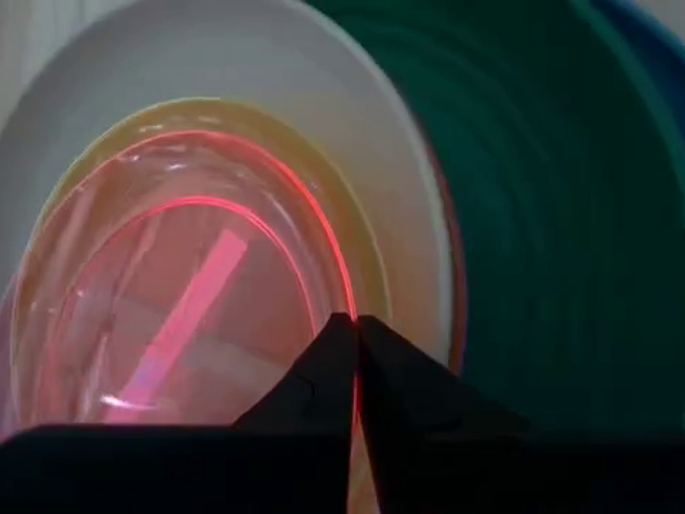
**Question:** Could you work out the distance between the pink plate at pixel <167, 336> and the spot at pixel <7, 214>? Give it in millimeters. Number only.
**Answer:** 100

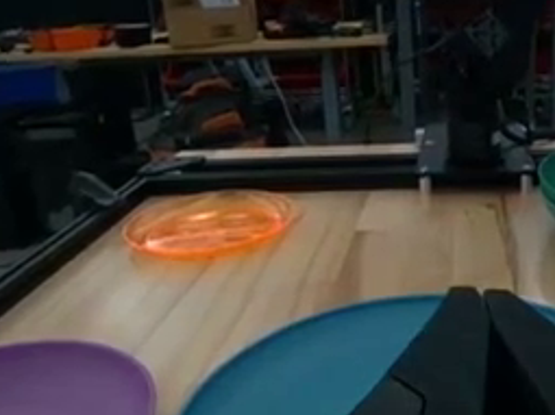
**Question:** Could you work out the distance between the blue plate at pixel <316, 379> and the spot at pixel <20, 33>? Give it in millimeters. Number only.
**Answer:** 2946

